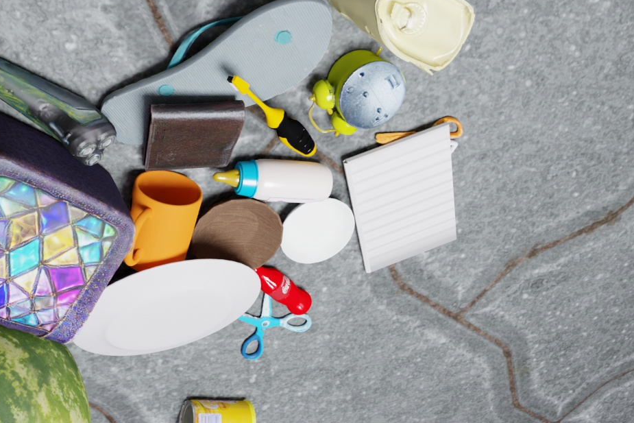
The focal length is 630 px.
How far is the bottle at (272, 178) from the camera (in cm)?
75.6
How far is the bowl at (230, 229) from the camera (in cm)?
79.3
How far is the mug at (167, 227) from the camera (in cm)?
71.1
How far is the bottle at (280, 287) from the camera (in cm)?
86.1
